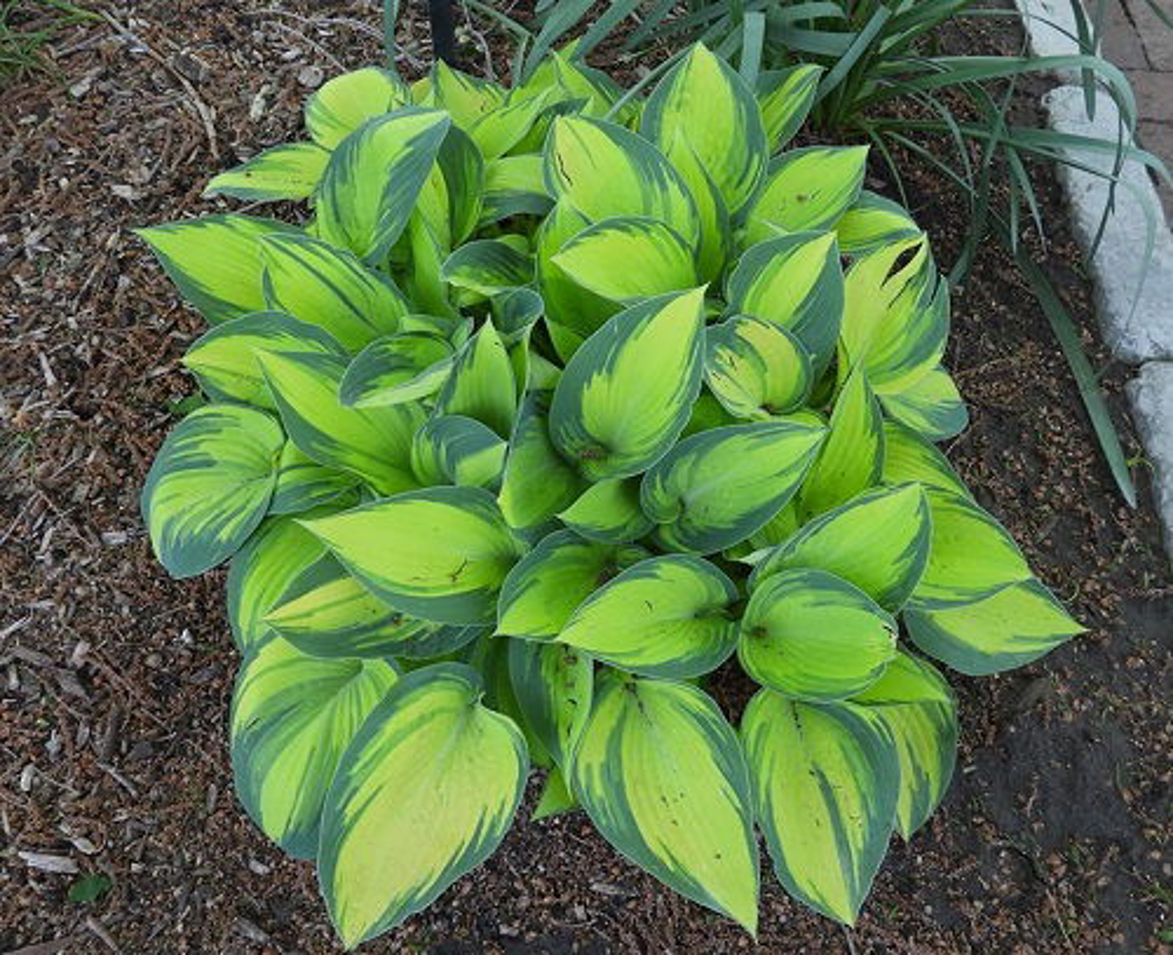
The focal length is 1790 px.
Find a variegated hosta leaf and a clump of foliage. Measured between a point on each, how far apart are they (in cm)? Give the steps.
Variegated hosta leaf: pixel (416, 801), depth ≈ 92.2 cm
Clump of foliage: pixel (578, 491), depth ≈ 98.1 cm
Gap in the image plane ≈ 17.9 cm
Depth gap = 98.1 − 92.2 = 5.9 cm
Total distance = √(gap in the image plane² + depth gap²) = √(17.9² + 5.9²) = 18.8 cm
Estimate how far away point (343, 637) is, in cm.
94.9
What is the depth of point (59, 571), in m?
1.233
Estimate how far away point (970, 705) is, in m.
1.216
